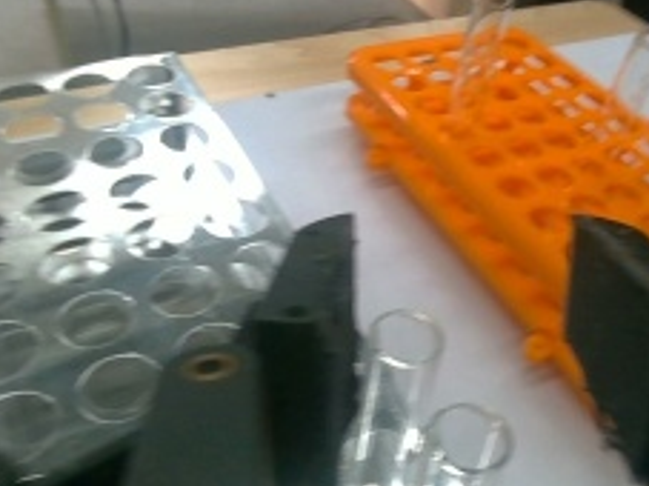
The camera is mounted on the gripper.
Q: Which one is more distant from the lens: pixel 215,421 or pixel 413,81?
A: pixel 413,81
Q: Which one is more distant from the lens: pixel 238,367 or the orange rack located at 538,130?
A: orange rack located at 538,130
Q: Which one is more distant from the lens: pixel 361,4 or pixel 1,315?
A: pixel 361,4
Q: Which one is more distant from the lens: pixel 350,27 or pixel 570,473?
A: pixel 350,27
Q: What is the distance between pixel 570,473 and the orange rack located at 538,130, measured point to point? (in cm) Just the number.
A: 16.0
